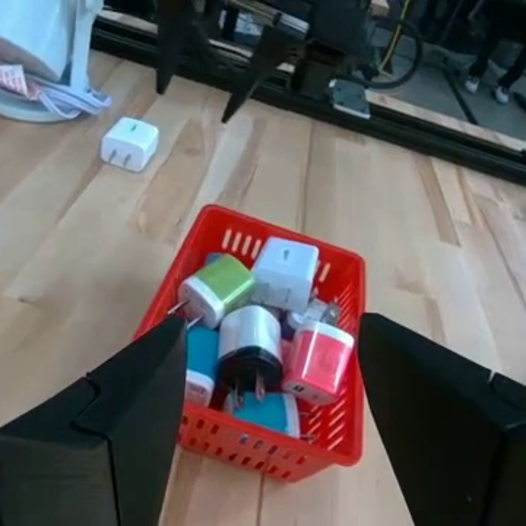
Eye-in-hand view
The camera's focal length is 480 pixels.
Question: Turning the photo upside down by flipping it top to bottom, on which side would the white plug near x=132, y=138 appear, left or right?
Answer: Left.

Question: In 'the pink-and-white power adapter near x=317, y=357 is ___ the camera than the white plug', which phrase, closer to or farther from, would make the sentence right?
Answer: Closer to.

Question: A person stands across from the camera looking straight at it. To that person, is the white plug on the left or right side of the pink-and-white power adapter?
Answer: Right.

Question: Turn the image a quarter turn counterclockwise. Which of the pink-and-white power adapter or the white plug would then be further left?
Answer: The white plug.

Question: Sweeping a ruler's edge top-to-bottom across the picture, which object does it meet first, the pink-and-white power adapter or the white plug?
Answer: The white plug.

